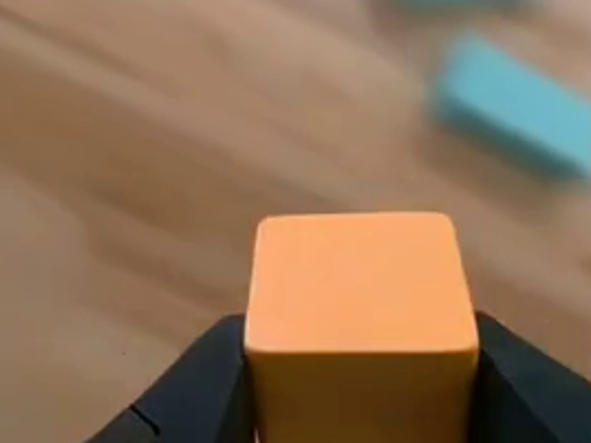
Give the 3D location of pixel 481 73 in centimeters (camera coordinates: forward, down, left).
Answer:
(25.5, -5.2, -6.6)

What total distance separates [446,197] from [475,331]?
0.531 feet

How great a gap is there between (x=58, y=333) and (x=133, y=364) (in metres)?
0.022

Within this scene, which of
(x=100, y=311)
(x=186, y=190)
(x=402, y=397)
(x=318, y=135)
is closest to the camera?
(x=402, y=397)

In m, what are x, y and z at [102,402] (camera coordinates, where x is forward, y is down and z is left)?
(0.191, 0.049, 0.052)

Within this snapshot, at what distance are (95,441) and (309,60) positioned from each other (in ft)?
0.653

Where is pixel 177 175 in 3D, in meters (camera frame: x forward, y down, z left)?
(0.220, -0.014, 0.036)

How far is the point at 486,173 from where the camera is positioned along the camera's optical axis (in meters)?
0.260

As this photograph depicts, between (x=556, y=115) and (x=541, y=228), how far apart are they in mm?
41

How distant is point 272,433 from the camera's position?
0.100 m

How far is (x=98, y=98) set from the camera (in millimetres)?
219

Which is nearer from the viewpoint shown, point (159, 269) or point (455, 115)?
point (159, 269)

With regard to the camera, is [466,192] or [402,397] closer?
[402,397]

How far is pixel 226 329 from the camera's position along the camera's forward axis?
0.101m

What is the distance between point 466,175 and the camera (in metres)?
0.257

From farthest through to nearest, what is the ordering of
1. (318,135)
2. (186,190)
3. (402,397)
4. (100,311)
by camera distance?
(318,135), (186,190), (100,311), (402,397)

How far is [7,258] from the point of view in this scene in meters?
0.195

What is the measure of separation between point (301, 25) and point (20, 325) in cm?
13.8

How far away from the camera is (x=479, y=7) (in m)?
0.285

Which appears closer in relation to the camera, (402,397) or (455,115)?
(402,397)

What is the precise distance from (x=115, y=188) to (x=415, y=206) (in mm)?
100

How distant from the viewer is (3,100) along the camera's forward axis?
20.9 centimetres

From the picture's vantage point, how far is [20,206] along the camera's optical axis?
0.201 meters
